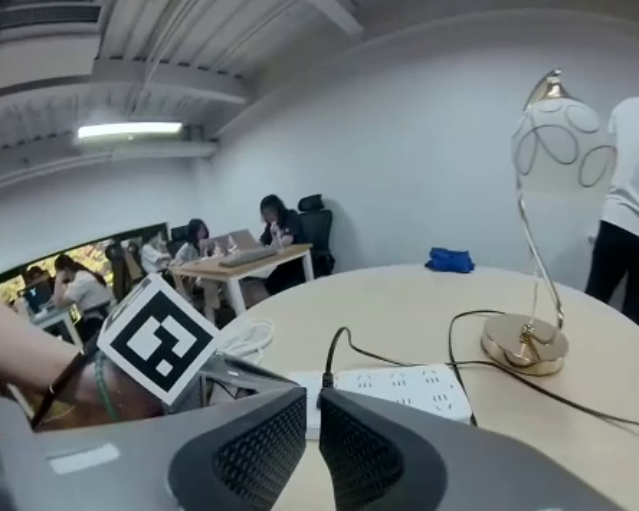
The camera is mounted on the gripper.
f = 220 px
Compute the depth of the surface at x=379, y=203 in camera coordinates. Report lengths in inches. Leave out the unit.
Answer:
65.7
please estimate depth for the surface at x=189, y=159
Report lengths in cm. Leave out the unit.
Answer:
304.2
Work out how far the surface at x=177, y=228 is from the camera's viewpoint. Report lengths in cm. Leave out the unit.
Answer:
211.8
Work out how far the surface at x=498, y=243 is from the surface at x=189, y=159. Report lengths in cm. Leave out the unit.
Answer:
396.0
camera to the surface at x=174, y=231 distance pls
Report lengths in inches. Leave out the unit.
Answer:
82.4
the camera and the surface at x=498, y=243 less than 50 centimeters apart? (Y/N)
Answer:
N
